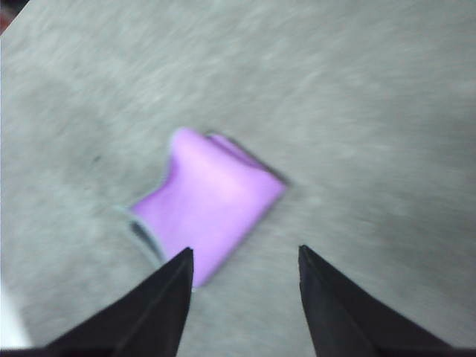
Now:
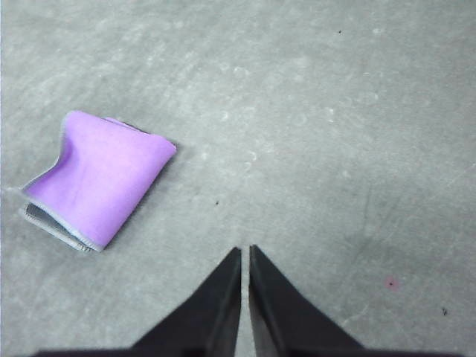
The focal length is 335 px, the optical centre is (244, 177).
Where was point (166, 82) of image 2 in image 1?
[281, 92]
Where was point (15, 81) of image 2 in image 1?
[129, 67]
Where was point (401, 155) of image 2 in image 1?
out of view
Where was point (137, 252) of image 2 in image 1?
[231, 302]
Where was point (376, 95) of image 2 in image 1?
out of view
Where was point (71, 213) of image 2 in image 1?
[170, 237]
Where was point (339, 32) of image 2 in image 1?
out of view
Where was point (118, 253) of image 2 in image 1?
[212, 296]
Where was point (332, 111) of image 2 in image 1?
out of view
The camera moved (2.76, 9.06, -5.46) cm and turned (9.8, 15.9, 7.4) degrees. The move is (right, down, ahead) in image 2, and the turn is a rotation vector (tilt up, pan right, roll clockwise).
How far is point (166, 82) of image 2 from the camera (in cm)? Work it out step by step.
Match in image 1: (281, 92)
Lens distortion: small
Without the rotation = (281, 92) rotated by (-9.8, -15.9, -7.4) degrees = (180, 153)
Shift in y = 153 - 82 = 71 px
Pixels from centre = 153 - 177 = -24 px
Depth = (focal length · move down - pixels from centre · move ahead) / shift = (335 · 9.06 - (-24) · (-5.46)) / 71 = (3035.1 - 131.04) / 71 = 2904.06 / 71 = 40.9 cm
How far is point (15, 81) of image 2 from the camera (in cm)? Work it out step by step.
Match in image 1: (129, 67)
Lens distortion: small
Without the rotation = (129, 67) rotated by (-9.8, -15.9, -7.4) degrees = (7, 140)
Shift in y = 140 - 81 = 59 px
Pixels from centre = 140 - 177 = -37 px
Depth = (focal length · move down - pixels from centre · move ahead) / shift = (335 · 9.06 - (-37) · (-5.46)) / 59 = (3035.1 - 202.02) / 59 = 2833.08 / 59 = 48.0 cm
